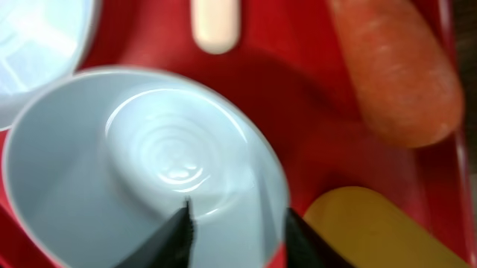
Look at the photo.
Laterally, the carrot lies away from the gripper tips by 7 centimetres to the right.
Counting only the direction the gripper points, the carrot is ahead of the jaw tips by 3 centimetres.
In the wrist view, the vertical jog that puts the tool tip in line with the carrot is 5 centimetres up.
